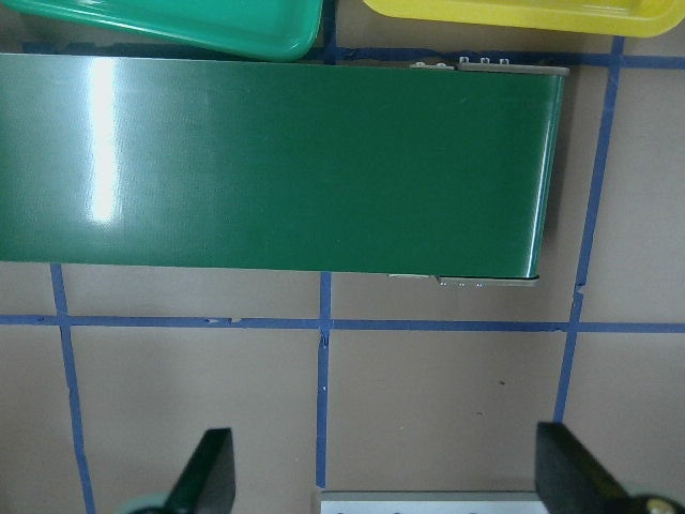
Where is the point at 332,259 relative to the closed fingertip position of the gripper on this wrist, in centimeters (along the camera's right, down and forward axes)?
(-2.1, -5.6, 21.8)

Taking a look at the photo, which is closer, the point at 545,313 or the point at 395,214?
the point at 395,214

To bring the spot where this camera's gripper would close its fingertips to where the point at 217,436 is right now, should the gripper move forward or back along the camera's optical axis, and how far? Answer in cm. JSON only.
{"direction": "back", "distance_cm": 2.3}

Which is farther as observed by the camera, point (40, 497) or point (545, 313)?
point (40, 497)

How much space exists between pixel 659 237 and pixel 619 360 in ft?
0.413

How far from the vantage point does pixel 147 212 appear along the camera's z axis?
1.208 feet

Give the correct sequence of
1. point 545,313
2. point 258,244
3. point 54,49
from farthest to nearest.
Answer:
1. point 545,313
2. point 54,49
3. point 258,244

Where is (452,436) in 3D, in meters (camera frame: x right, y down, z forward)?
(0.110, 0.183, 0.510)

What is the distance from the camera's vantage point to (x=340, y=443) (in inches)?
20.09

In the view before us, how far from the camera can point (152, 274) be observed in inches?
17.98

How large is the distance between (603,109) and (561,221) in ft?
0.326

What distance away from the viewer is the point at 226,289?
462mm

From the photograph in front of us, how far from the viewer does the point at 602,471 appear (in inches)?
4.56

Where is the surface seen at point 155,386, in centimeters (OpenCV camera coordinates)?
(-18.6, 12.7, 48.9)

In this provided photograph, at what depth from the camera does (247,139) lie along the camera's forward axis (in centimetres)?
35.6

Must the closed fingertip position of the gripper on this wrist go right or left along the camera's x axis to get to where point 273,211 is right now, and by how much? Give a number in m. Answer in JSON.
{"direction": "left", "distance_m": 0.065}

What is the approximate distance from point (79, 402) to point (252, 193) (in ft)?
0.987

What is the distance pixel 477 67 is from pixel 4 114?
33.4 centimetres

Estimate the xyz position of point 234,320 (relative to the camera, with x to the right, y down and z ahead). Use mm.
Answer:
(-104, 60, 471)

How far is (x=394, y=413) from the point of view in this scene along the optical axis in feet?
1.643

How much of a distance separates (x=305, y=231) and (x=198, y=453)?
0.255m

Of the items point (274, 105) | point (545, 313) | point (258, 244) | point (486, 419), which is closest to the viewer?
point (274, 105)

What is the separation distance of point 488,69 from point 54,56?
0.983ft

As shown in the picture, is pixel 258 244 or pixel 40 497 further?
pixel 40 497

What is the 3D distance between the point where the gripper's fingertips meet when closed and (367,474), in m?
0.400

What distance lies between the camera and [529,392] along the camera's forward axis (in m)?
0.496

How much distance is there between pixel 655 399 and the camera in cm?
50.2
